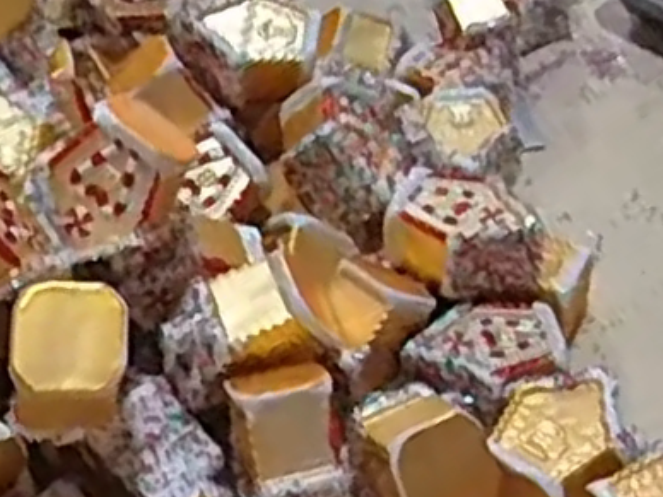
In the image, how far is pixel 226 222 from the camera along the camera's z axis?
557mm

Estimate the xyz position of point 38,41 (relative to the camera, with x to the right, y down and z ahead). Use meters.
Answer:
(-0.162, -0.114, 0.581)

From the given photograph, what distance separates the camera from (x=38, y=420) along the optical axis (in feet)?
1.498

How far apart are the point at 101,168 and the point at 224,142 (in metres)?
0.111

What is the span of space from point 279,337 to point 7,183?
14.1 centimetres

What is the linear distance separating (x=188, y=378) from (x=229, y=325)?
39 millimetres

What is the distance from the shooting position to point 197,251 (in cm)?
52.1

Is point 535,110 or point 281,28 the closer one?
point 281,28

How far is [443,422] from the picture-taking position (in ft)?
1.529

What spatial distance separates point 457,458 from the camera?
1.528 ft

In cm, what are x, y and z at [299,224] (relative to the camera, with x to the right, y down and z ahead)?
(-1.7, -1.3, 57.8)

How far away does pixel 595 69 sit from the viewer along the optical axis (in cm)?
81.7

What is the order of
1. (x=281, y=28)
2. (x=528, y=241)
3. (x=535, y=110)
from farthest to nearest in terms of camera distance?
(x=535, y=110) > (x=281, y=28) > (x=528, y=241)

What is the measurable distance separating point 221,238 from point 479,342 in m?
0.145

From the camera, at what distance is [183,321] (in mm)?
498

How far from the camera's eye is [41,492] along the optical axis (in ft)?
1.595

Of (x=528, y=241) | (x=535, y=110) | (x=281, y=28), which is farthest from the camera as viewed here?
(x=535, y=110)

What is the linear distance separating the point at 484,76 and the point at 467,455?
1.129 feet

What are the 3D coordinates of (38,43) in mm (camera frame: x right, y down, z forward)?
(-161, -113, 579)

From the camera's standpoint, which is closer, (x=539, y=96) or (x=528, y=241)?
(x=528, y=241)

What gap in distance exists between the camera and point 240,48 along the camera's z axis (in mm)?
615

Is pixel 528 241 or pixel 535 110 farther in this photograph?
pixel 535 110

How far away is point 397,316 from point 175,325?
0.113 metres
